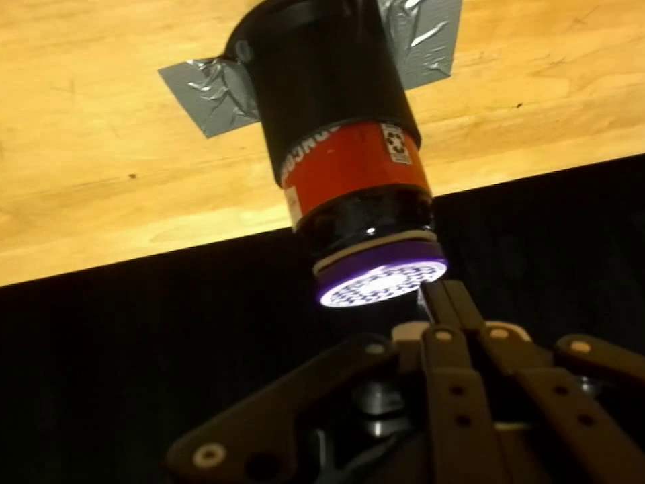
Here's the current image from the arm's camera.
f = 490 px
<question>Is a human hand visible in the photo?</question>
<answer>No, there isn't one in view.</answer>
<question>So how far away from us is the lid seen at [384, 277] in this picture? Use inches. Digits only.</question>
<answer>8.6</answer>
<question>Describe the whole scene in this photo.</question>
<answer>A dark bottle or jar with a red label and a purple-rimmed, patterned white lid lies on a light wooden surface, with silver tape on both sides of it. Its lidded end sticks out past the edge of the wood over a very dark area. A dark mechanical gripper reaches in from the bottom, with its tip close to the lid.</answer>
<question>What's the range from the camera to the point at [387, 189]? Use inches. Digits only.</question>
<answer>8.5</answer>
